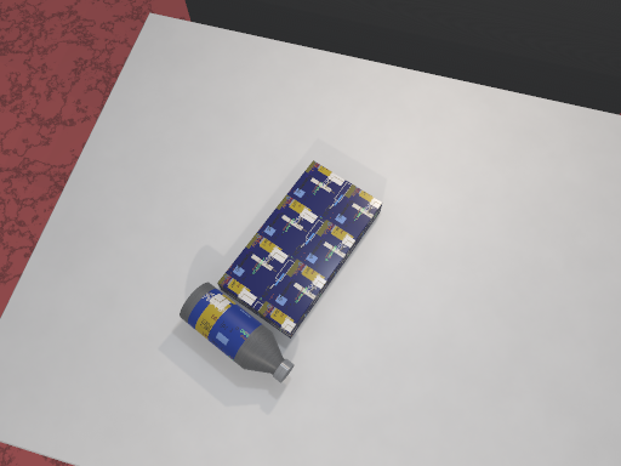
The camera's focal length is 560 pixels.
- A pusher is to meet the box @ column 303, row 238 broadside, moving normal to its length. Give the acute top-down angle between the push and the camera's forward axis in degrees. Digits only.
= 55
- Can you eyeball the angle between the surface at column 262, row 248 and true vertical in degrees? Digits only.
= 90
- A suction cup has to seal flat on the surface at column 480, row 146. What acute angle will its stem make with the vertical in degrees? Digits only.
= 0
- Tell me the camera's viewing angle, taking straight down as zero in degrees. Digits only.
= 22
